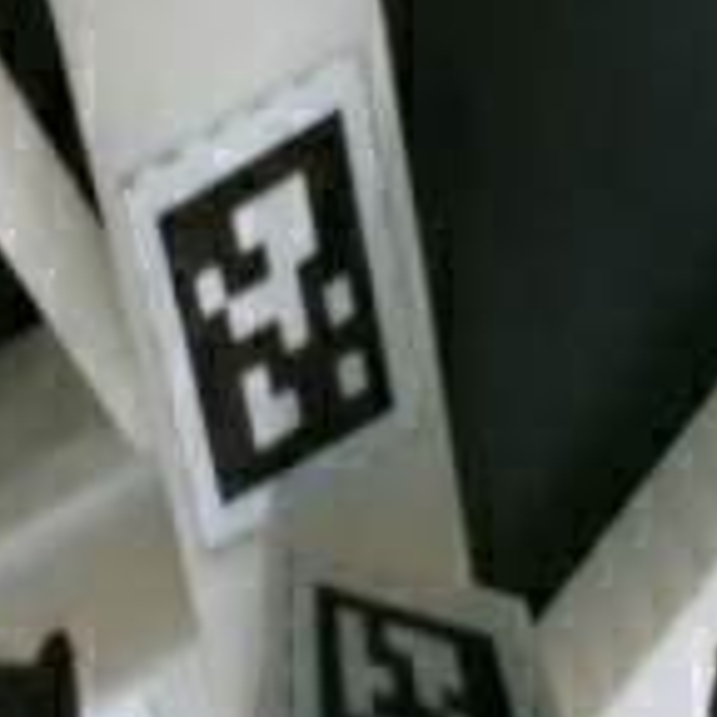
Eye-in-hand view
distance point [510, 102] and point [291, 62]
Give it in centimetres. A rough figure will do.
Close to 11 centimetres.
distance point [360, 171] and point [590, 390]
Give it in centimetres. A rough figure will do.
Close to 13 centimetres.
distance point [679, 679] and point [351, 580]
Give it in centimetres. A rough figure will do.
Close to 12 centimetres.
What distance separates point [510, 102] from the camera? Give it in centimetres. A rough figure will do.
It's roughly 18 centimetres from the lens.
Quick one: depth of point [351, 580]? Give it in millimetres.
Its depth is about 86 millimetres.
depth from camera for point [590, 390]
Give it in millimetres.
195 millimetres from the camera.
